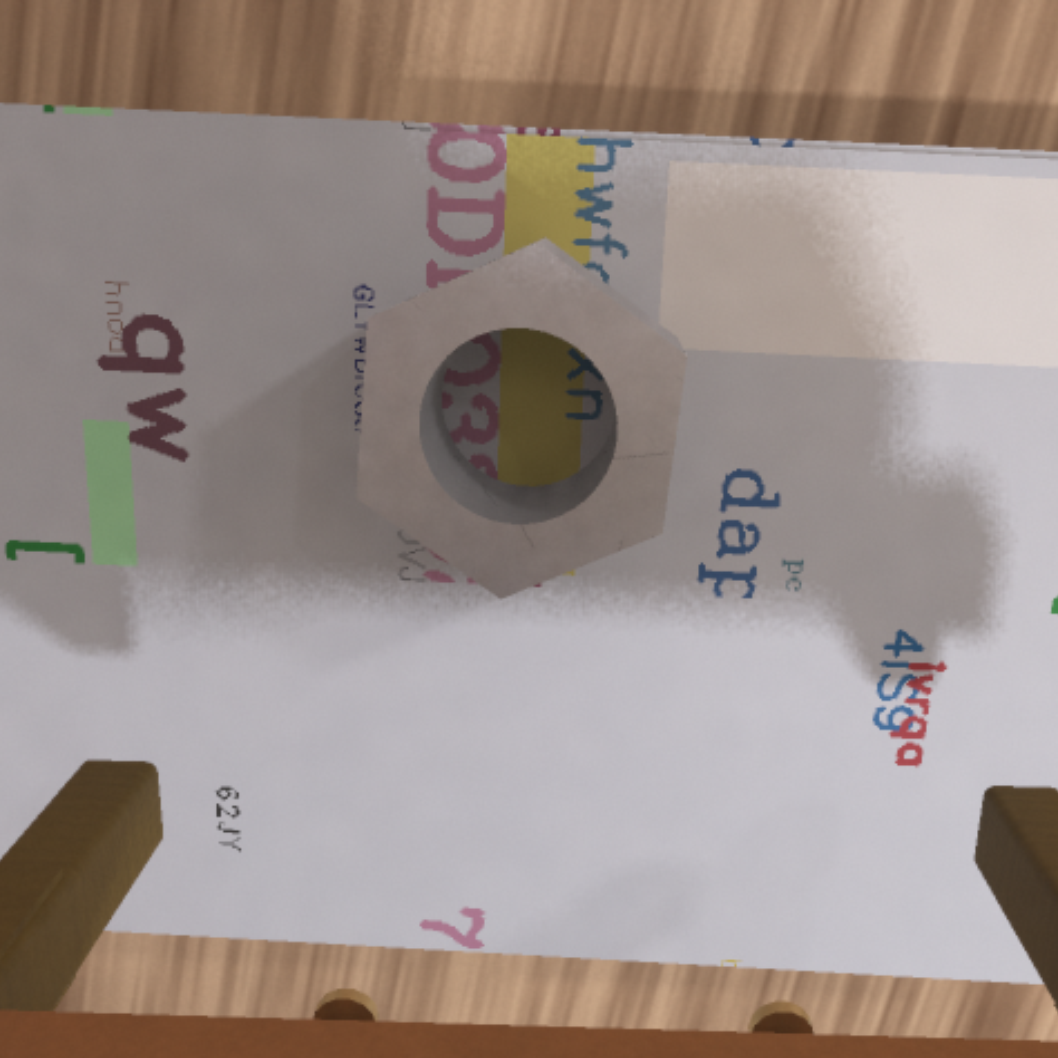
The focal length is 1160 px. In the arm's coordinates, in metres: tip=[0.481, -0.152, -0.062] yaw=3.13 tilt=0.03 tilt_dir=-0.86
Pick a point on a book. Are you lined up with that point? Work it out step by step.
Book: at (594, 715)
Spot straight below the gripper: (575, 706)
Error right in the image ≈ 0.002 m
Error up in the image ≈ -0.001 m
Image right, in the arm's axes = (cos(yaw), sin(yaw)) = (cos(3.13), sin(3.13)) = (-1.000, 0.012)
Image up, in the arm's axes = (-sin(yaw), cos(yaw)) = (-0.012, -1.000)
Move = error right × image right + error up × image up = 0.002 × (-1.000, 0.012) + (-0.001) × (-0.012, -1.000) = (-0.002, 0.001) m
Target = tip + move = (0.481, -0.152) + (-0.002, 0.001) = (0.479, -0.151) m
Length of the move = √((-0.002)² + 0.001²) = 0.002 m
Lined up (within 0.02 m)? 0.002 < 0.02, so yes
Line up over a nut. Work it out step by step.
Nut: at (476, 503)
Spot straight below the gripper: (575, 706)
Error right in the image ≈ -0.013 m
Error up in the image ≈ 0.036 m
Image right, in the arm's axes = (cos(yaw), sin(yaw)) = (cos(3.13), sin(3.13)) = (-1.000, 0.012)
Image up, in the arm's axes = (-sin(yaw), cos(yaw)) = (-0.012, -1.000)
Move = error right × image right + error up × image up = -0.013 × (-1.000, 0.012) + 0.036 × (-0.012, -1.000) = (0.013, -0.036) m
Target = tip + move = (0.481, -0.152) + (0.013, -0.036) = (0.494, -0.188) m
Length of the move = √(0.013² + (-0.036)²) = 0.038 m
Lined up to begin with (within 0.02 m)? 0.038 ≥ 0.02, so no
